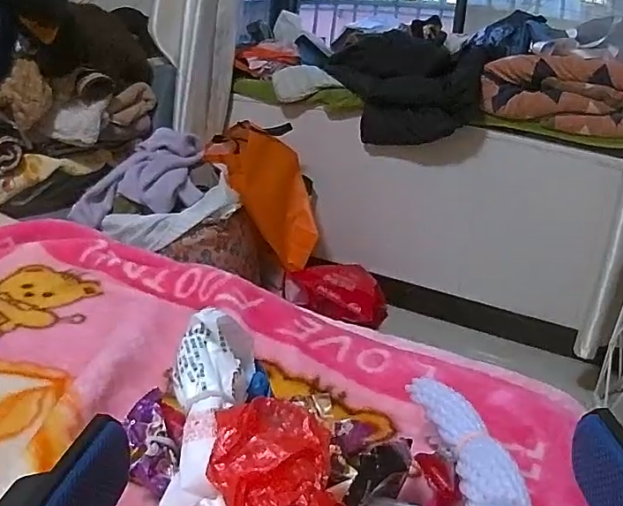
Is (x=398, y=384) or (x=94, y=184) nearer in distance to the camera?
(x=398, y=384)

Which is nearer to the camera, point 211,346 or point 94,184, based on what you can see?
point 211,346

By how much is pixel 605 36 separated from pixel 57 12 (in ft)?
5.49

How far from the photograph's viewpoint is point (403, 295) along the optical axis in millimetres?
1816

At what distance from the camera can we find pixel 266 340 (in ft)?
1.62

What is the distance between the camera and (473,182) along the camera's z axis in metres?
1.60

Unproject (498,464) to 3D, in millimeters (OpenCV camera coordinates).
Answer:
(108, 123, 287)

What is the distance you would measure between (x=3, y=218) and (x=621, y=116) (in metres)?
1.53

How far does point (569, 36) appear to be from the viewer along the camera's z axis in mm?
1441

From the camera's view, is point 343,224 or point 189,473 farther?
point 343,224

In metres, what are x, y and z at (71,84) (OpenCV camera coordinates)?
(-0.777, -0.545, 1.574)

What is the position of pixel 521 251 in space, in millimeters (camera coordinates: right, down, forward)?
(638, -9, 1568)

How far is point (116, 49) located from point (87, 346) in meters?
1.57

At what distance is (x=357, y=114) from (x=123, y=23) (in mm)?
1005

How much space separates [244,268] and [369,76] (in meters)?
0.74

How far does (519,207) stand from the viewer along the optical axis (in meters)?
1.54

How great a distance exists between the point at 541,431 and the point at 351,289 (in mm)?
1254

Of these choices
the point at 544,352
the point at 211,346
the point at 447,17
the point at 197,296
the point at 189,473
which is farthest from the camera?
the point at 447,17

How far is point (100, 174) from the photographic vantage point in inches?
65.11

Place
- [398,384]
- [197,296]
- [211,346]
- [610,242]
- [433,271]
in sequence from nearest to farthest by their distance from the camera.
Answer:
[211,346] → [398,384] → [197,296] → [610,242] → [433,271]

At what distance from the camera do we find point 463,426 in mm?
330

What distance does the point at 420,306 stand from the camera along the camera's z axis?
1791 mm

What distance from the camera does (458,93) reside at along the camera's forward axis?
4.904 feet
